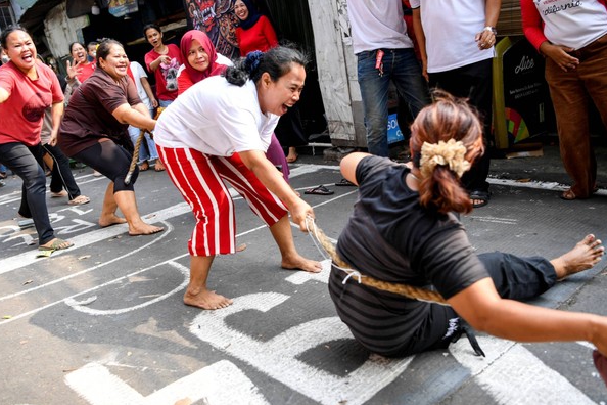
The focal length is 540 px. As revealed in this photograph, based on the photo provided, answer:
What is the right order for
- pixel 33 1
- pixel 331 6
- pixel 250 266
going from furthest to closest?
1. pixel 33 1
2. pixel 331 6
3. pixel 250 266

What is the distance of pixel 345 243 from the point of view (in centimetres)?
222

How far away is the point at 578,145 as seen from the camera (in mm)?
3908

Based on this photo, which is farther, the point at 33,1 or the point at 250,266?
the point at 33,1

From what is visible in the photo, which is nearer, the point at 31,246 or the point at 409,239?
the point at 409,239

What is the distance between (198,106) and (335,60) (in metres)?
3.48

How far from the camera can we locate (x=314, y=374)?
241 centimetres

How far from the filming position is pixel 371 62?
4768 mm

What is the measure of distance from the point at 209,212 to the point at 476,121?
72.1 inches

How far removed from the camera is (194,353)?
2.76m

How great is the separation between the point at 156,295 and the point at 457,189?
2.43m

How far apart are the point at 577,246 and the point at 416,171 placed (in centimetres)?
135

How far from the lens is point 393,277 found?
2.06 meters

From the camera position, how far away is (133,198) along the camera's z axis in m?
4.93

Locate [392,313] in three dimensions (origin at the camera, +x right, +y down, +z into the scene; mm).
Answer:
(362, 449, 2200)

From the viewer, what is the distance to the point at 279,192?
267 centimetres

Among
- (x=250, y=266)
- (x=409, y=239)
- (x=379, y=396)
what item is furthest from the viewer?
(x=250, y=266)

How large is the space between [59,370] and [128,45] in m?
10.3

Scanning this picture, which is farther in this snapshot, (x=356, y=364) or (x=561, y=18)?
(x=561, y=18)

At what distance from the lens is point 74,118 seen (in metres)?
4.91

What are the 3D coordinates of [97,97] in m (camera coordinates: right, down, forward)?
(-1.79, -0.91, 4.70)

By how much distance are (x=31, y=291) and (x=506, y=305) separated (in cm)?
349

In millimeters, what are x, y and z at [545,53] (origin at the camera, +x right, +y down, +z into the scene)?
(1710, -1052, 3853)
